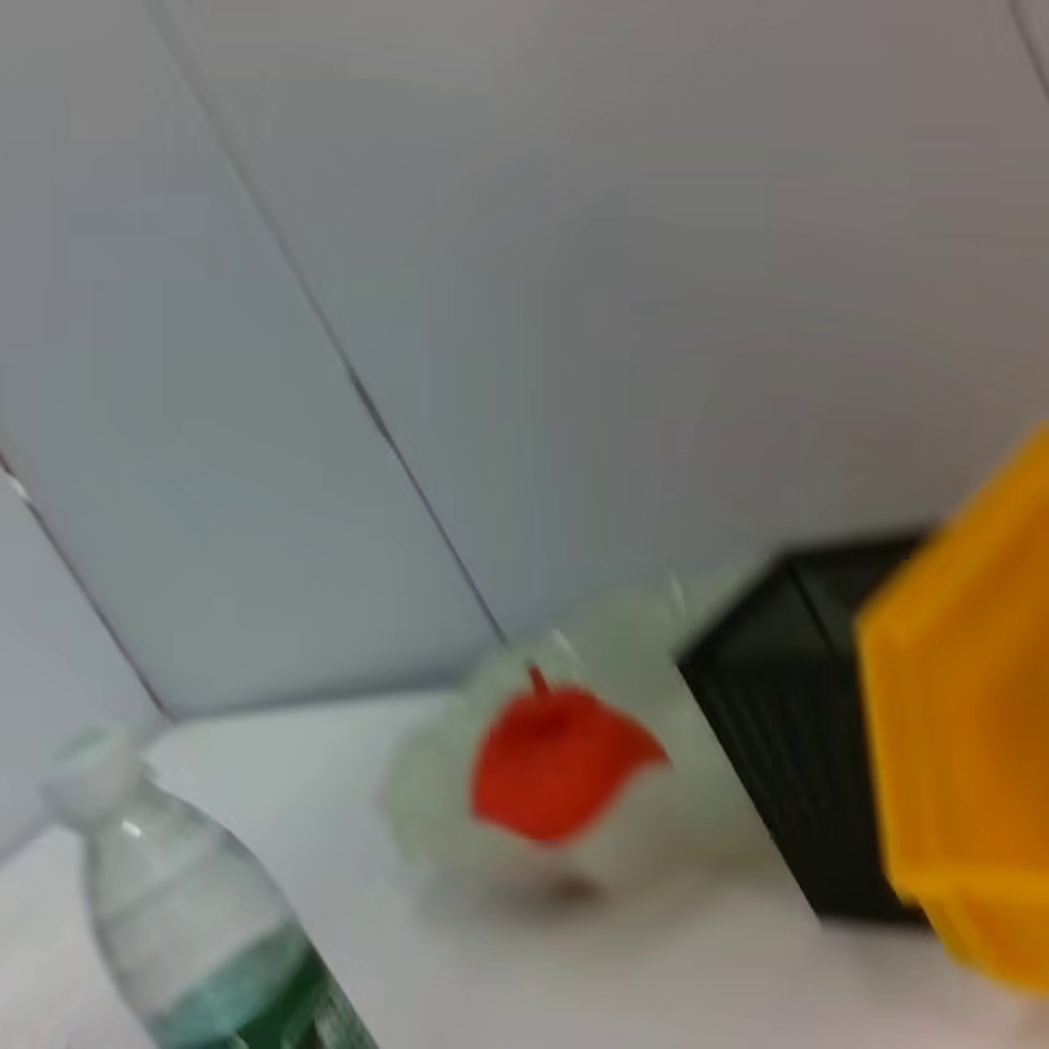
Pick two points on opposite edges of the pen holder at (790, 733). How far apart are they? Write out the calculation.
Physical size ≈ 11.3 cm
Opposite edges: (801, 887), (803, 546)
Size in pixels = √((803 − 801)² + (887 − 546)²) = 341 px
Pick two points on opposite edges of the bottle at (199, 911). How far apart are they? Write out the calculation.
Physical size ≈ 5.8 cm
Opposite edges: (107, 970), (265, 871)
Size in pixels = √((265 − 107)² + (970 − 871)²) = 186 px
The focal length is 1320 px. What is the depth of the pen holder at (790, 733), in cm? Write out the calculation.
Depth = focal length × physical size ÷ size in pixels = 1320 × 11.3 ÷ 341 = 43.7 cm
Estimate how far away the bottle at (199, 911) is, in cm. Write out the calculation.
Depth = focal length × physical size ÷ size in pixels = 1320 × 5.8 ÷ 186 = 41.2 cm
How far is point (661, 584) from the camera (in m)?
0.651
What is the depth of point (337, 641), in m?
0.927
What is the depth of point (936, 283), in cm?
54.5
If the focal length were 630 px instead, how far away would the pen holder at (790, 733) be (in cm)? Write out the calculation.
Depth = focal length × physical size ÷ size in pixels = 630 × 11.3 ÷ 341 = 20.9 cm
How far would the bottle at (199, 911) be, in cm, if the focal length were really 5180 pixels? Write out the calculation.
Depth = focal length × physical size ÷ size in pixels = 5180 × 5.8 ÷ 186 = 161.5 cm
